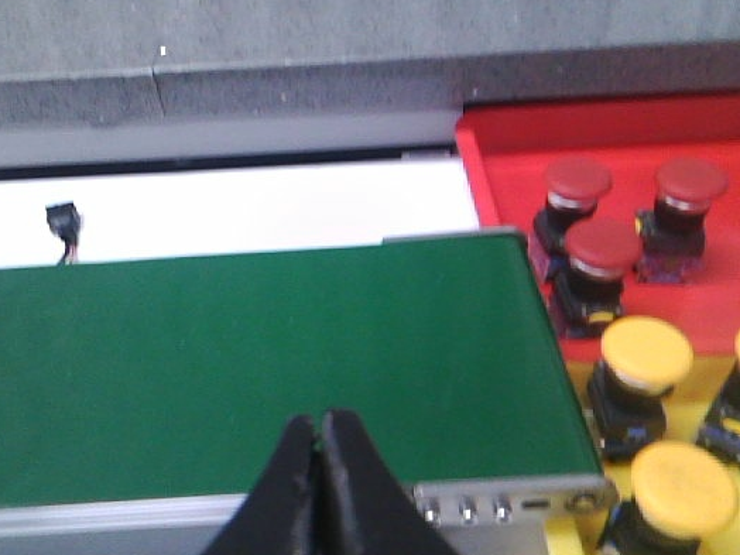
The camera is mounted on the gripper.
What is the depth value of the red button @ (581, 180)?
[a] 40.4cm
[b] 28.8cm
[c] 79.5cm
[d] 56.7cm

[a] 40.4cm

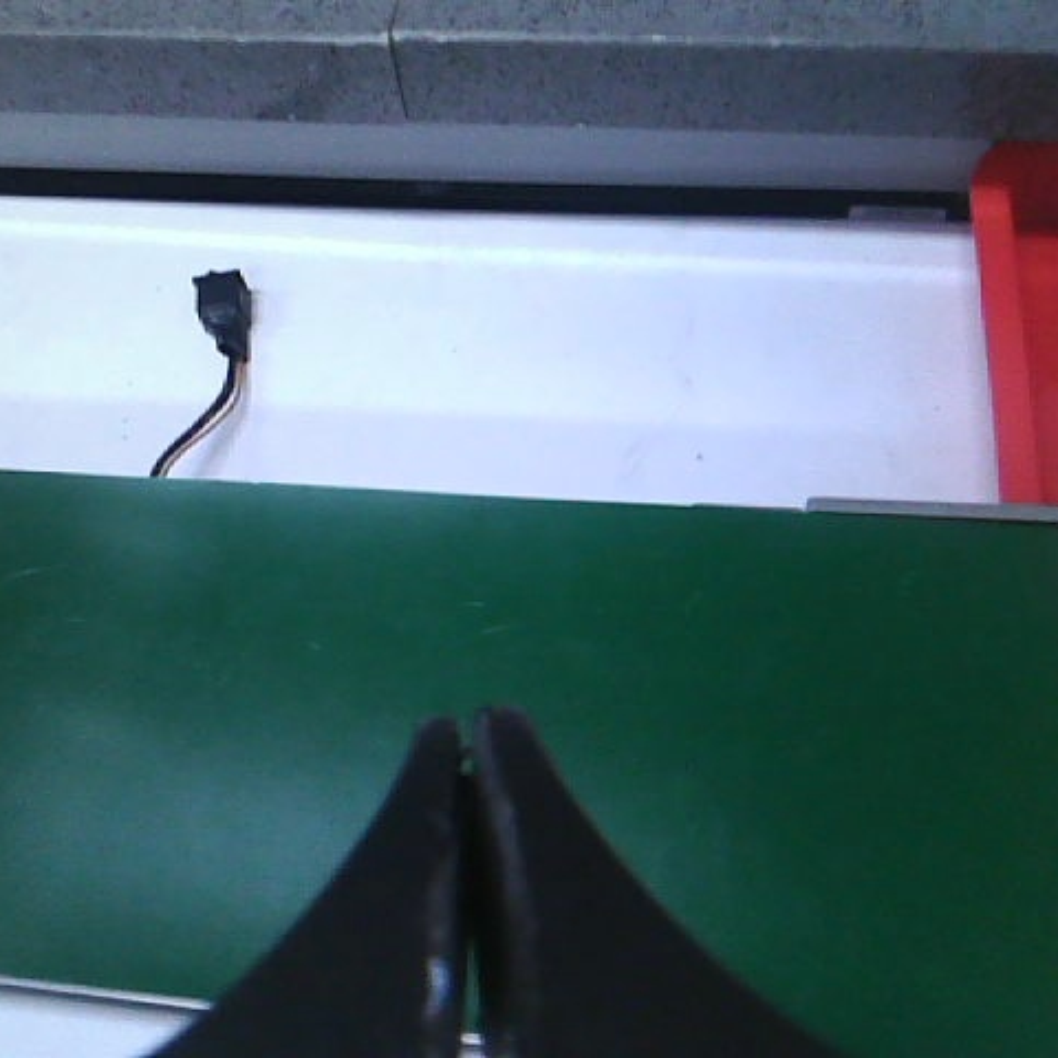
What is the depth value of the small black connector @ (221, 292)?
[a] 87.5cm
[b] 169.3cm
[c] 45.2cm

[c] 45.2cm

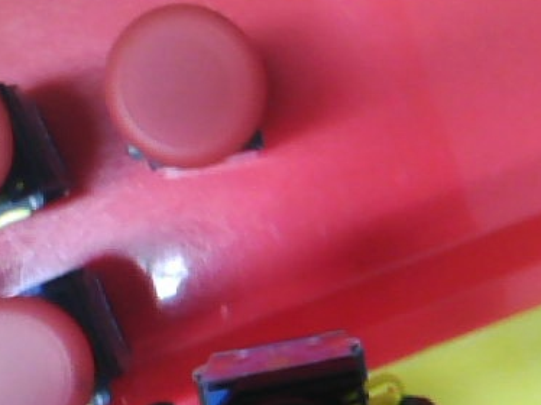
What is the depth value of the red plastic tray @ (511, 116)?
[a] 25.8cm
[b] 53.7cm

[a] 25.8cm

